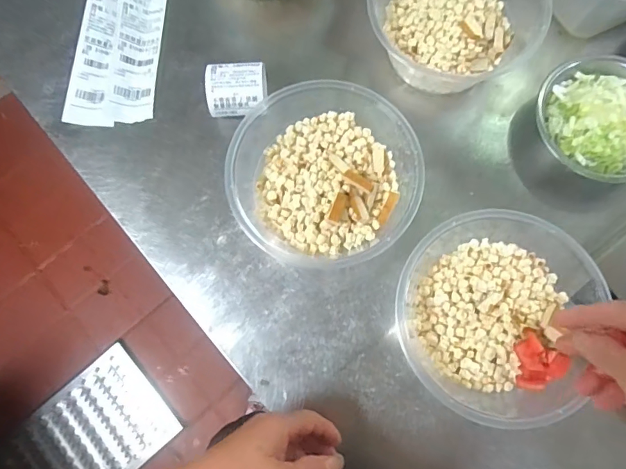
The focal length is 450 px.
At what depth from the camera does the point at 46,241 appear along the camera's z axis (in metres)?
1.25

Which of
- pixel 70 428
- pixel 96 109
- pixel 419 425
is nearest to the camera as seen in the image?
pixel 419 425

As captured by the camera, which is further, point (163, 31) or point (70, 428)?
point (70, 428)

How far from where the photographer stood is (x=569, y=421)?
40.5 cm

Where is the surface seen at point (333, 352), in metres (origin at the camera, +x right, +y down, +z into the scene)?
(0.019, 0.112, 0.427)

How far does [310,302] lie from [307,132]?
0.16 m

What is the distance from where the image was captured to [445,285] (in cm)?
40.4

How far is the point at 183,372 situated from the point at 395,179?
0.92m

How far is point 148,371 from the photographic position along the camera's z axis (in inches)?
46.02

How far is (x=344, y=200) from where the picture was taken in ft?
1.33

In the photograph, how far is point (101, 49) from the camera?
501 mm

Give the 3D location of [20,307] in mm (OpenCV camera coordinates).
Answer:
(-784, 195, 1209)

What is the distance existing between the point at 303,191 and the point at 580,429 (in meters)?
0.33

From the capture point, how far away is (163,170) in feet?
1.54

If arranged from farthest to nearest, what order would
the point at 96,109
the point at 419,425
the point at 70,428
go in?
1. the point at 70,428
2. the point at 96,109
3. the point at 419,425

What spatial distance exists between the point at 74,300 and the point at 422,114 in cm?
107.7

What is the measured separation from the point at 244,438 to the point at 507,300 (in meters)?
0.24

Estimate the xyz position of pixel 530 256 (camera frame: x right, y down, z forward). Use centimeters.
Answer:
(19.2, 1.9, 39.7)

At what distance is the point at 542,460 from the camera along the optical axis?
15.71 inches

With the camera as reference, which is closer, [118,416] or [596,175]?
[596,175]

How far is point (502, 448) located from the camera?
15.84 inches

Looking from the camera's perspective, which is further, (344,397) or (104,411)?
(104,411)

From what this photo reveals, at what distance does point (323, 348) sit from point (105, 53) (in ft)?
1.31
